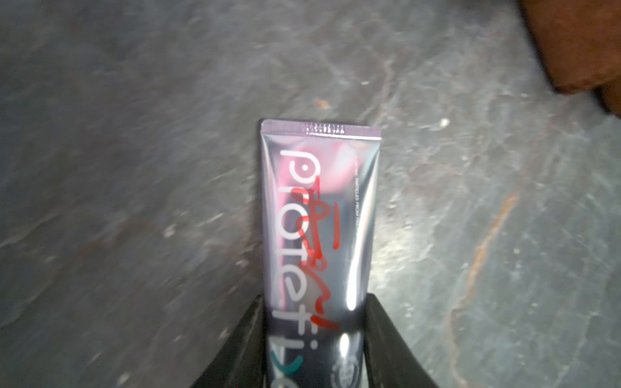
Q1. Q: lateral offset of the silver tube at <320, 159> from the end effector's fingertips. In mm, please. Answer in JSON. Count right as positive.
A1. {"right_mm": 4}

Q2. Work out how much the end effector should move sideways and vertically to point at the brown cloth at <566, 25>. In mm, please. Answer in JSON. Use signs: + is right and up.
A2. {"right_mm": 133, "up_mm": 109}

Q3. how far do I still have to push forward to be even with the brown cloth at <566, 25>
In mm, please. Answer in JSON.
A3. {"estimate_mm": 75}

